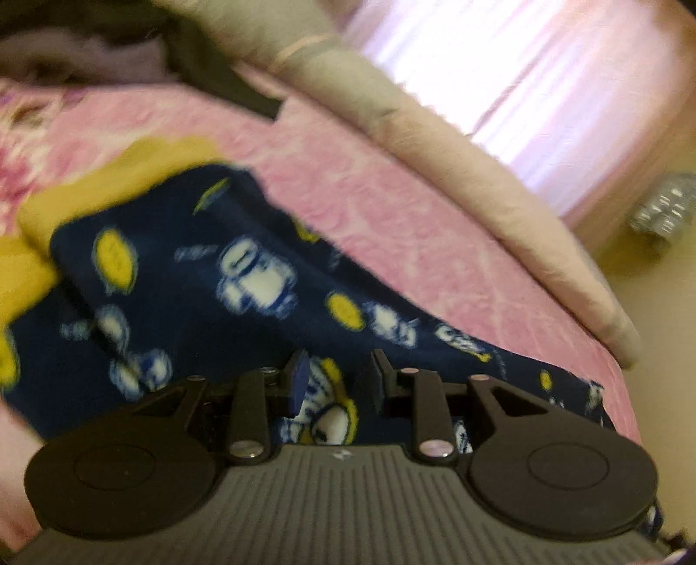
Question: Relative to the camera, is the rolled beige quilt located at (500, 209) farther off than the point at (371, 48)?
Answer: no

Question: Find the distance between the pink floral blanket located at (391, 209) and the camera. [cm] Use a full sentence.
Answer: The pink floral blanket located at (391, 209) sits 46.3 cm from the camera.

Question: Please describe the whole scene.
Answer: A dark two-fingered gripper is in front of a navy cloth with white and yellow prints, lying partly folded on a pink patterned surface. A long beige padded roll runs along the back, with a bright, pinkish curtain-like area behind it. Some dark fabric lies at the upper left.

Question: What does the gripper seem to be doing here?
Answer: Folding or handling a blanket

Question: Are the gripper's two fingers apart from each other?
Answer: Yes, they are apart.

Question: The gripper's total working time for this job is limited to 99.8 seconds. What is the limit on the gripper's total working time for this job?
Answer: The limit is 99.8 seconds.

